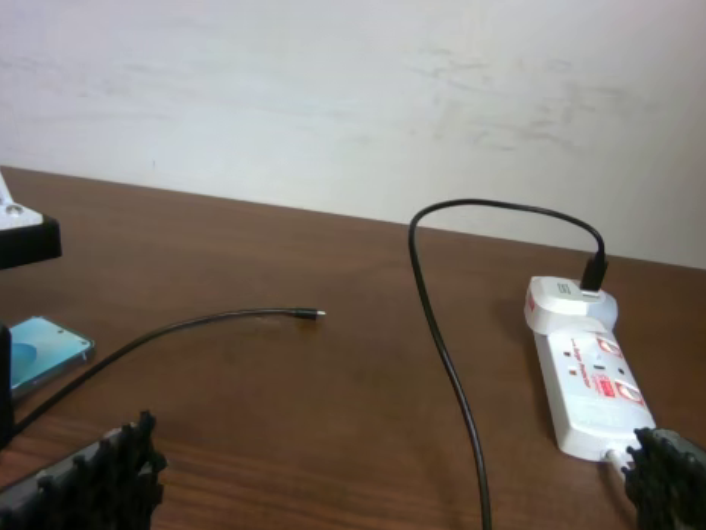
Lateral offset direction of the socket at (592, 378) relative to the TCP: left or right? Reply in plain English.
Confirmed: right.
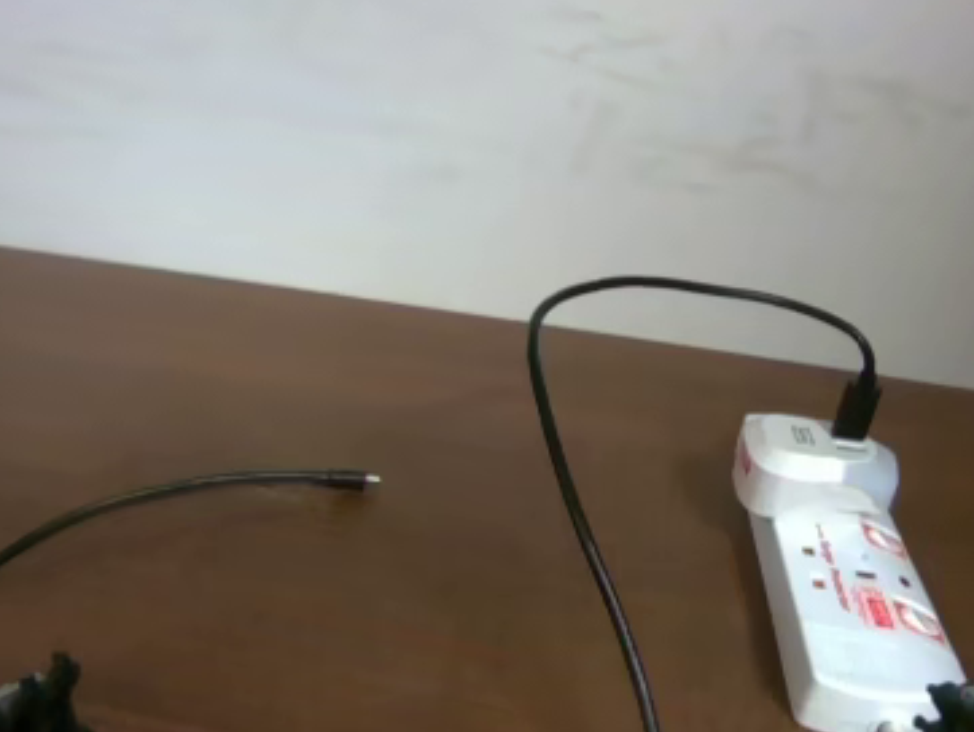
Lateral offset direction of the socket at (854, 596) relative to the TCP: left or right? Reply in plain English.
Confirmed: right.
